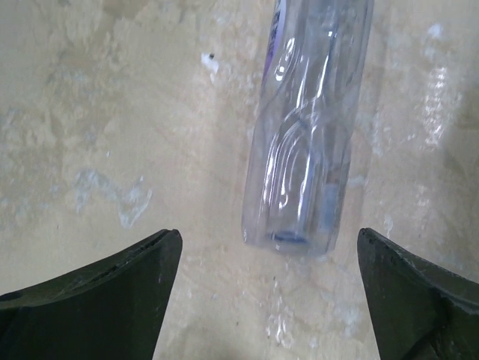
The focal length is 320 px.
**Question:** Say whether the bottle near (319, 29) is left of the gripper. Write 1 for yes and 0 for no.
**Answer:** 0

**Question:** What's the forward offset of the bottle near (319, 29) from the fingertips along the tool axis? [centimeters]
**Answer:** 13.8 centimeters

